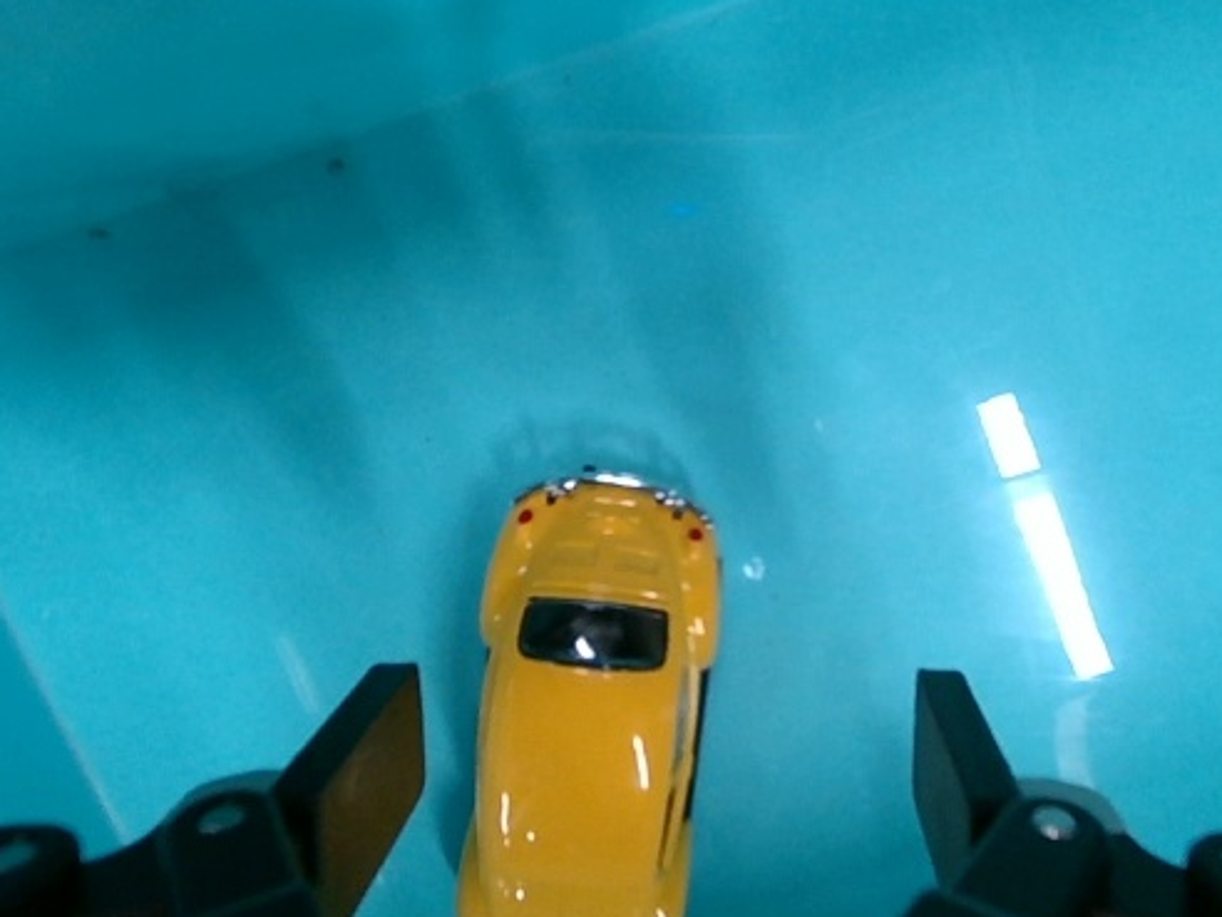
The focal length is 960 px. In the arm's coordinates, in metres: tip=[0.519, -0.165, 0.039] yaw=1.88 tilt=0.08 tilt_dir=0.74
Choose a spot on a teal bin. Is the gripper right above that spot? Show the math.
Teal bin: pixel (967, 162)
Going straight down, the gripper lands at: (676, 679)
Offset right in the picture ~ 0.059 m
Offset up in the picture ~ 0.089 m
Picture right, in the arm's axes = (cos(yaw), sin(yaw)) = (cos(1.88), sin(1.88)) = (-0.304, 0.953)
Picture up, in the arm's axes = (-sin(yaw), cos(yaw)) = (-0.953, -0.304)
Move = offset right * picture right + offset up * picture up = 0.059 * (-0.304, 0.953) + 0.089 * (-0.953, -0.304) = (-0.103, 0.029) m
New position = tip + move = (0.519, -0.165) + (-0.103, 0.029) = (0.416, -0.136) m
Distance to move = sqrt((-0.103)**2 + 0.029**2) = 0.107 m
Lined up (within 0.02 m)? 0.107 >= 0.02, so no
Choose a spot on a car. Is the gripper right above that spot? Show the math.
Car: pixel (602, 582)
Going straight down, the gripper lands at: (676, 679)
Offset right in the picture ~ -0.013 m
Offset up in the picture ~ 0.016 m
Picture right, in the arm's axes = (cos(yaw), sin(yaw)) = (cos(1.88), sin(1.88)) = (-0.304, 0.953)
Picture up, in the arm's axes = (-sin(yaw), cos(yaw)) = (-0.953, -0.304)
Move = offset right * picture right + offset up * picture up = -0.013 * (-0.304, 0.953) + 0.016 * (-0.953, -0.304) = (-0.011, -0.017) m
New position = tip + move = (0.519, -0.165) + (-0.011, -0.017) = (0.508, -0.182) m
Distance to move = sqrt((-0.011)**2 + (-0.017)**2) = 0.02025 m
Lined up (within 0.02 m)? 0.02025 >= 0.02, so no
